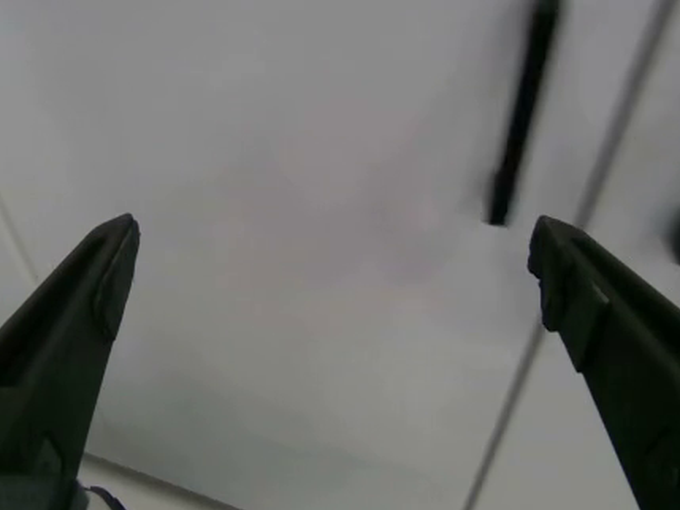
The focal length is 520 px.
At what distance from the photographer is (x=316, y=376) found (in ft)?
1.322

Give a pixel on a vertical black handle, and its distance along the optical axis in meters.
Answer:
(519,105), 0.218 meters

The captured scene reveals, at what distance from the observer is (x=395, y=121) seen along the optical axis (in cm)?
25.4

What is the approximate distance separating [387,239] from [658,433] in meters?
0.223

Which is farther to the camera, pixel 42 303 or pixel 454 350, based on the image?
pixel 454 350

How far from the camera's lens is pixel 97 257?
0.101 m

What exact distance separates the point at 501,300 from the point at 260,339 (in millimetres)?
181

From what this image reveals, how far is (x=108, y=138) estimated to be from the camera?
0.307 m

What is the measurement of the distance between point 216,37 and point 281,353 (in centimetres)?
23.8

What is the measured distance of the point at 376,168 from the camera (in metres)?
0.274

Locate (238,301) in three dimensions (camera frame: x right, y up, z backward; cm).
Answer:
(-7.5, -3.4, -37.3)

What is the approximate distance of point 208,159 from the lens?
297mm

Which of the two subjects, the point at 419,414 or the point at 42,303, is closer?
the point at 42,303

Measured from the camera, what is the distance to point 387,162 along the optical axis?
26.9 centimetres

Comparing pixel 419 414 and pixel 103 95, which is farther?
pixel 419 414

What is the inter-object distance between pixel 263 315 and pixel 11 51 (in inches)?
9.09

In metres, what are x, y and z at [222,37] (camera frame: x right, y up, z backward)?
(-0.058, 0.107, -0.246)

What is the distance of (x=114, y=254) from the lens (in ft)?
0.341
